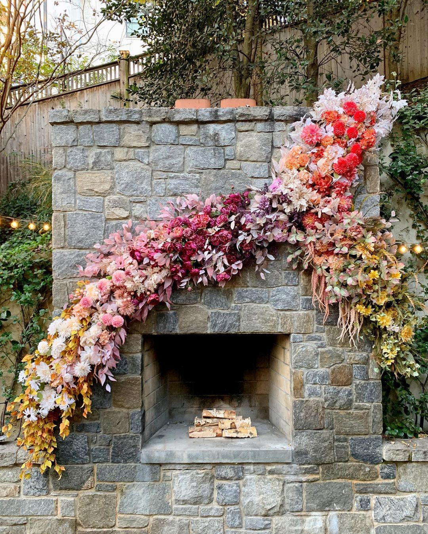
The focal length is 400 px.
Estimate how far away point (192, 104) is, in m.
3.049
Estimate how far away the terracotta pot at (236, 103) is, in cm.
304.5
